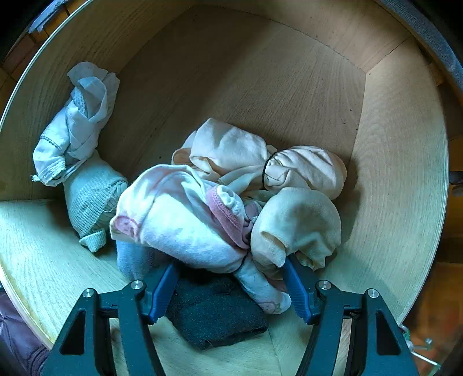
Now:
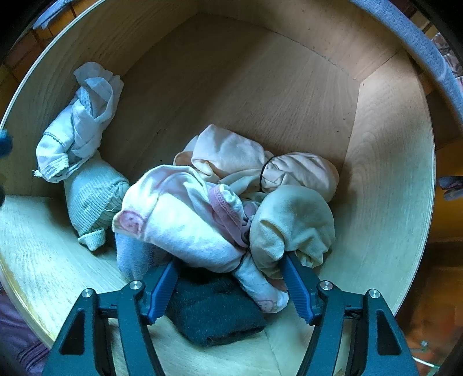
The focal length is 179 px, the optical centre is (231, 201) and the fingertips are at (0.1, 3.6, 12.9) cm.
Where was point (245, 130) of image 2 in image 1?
[247, 123]
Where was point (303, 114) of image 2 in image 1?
[307, 106]
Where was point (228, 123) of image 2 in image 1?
[228, 116]
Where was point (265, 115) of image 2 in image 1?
[267, 106]
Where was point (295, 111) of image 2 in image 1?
[299, 102]
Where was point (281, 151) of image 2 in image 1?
[285, 144]
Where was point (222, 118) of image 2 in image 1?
[223, 111]
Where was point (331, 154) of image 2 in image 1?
[338, 147]
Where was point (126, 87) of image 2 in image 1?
[123, 83]
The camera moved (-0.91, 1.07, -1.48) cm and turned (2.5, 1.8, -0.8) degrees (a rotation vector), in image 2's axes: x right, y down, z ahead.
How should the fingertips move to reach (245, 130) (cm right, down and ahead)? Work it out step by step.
Same point in image 1: (247, 123)
Lens distortion: small
With the camera's turn undone = (247, 123) rotated by (-2.5, -1.8, 0.8) degrees = (242, 132)
Disparity in x = 242 - 245 = -3 px, too small to triangulate
Depth by eye: about 17.9 cm
Right of the camera: about 1.5 cm
Down from the camera: about -7.5 cm
Offset = (right, down, depth) - fingertips = (1.5, -7.5, 17.9) - (0.1, 3.6, 12.9) = (1.4, -11.1, 5.0) cm
Between the fingers? no
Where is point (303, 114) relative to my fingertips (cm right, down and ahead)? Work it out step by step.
Same point in image 1: (307, 106)
Lens distortion: too large to triangulate
Depth by eye: about 18.9 cm
Right of the camera: about 8.8 cm
Down from the camera: about -10.6 cm
Offset = (right, down, depth) - fingertips = (8.8, -10.6, 18.9) - (0.1, 3.6, 12.9) = (8.7, -14.2, 6.0) cm
Between the fingers? no
